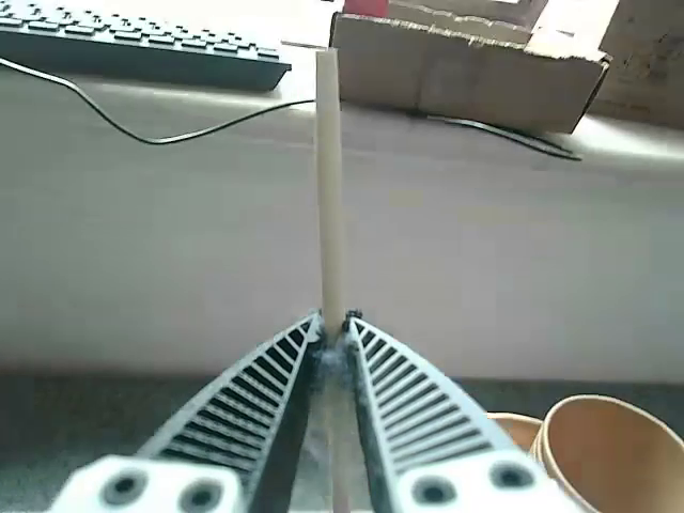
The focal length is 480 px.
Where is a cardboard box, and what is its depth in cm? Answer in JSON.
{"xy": [471, 68], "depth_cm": 31.3}
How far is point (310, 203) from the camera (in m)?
0.385
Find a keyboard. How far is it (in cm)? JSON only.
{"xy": [50, 37], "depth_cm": 27.7}
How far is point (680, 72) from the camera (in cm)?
39.9
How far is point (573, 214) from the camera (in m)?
0.416
